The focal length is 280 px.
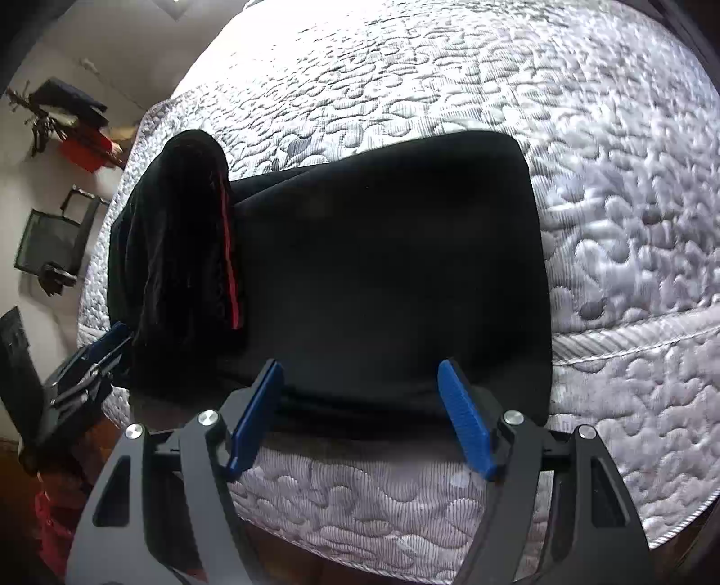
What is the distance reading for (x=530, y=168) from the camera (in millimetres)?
130

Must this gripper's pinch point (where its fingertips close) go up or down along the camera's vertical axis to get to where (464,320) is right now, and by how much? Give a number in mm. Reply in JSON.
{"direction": "up", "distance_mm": 26}

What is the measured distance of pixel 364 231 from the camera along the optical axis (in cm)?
13.8

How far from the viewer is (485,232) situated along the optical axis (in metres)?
0.116

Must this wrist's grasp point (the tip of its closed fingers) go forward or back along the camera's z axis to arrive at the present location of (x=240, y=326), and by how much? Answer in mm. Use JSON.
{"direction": "forward", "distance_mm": 38}

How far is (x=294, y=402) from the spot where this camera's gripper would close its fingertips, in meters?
0.045

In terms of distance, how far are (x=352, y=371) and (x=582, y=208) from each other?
0.157 metres

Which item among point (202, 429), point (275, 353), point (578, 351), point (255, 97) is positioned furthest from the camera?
point (255, 97)

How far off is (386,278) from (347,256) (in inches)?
0.94

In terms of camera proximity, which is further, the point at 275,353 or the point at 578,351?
the point at 275,353

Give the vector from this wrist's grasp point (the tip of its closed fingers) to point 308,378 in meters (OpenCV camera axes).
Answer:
(-0.030, 0.007, 0.012)

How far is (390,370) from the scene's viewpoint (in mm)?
129

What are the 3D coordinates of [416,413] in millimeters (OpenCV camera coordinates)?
(25, 55, 121)

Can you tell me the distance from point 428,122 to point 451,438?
19.6 centimetres

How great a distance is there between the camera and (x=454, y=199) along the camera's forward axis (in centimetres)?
12.1

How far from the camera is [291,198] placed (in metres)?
0.152

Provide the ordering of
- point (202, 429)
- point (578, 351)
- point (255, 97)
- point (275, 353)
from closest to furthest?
point (202, 429) < point (578, 351) < point (275, 353) < point (255, 97)

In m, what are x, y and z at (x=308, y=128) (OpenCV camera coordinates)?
(-0.047, -0.147, 0.206)

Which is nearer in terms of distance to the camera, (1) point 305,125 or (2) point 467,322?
(2) point 467,322

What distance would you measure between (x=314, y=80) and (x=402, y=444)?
0.335 meters

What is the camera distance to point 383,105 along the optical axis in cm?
18.1

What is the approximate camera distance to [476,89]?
6.02 inches

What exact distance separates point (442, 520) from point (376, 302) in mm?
127

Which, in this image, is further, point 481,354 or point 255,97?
point 255,97

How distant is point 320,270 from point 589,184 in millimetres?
169

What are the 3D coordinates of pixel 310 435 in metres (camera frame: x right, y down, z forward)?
(-0.029, 0.078, 0.141)

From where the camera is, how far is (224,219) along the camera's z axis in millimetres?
169
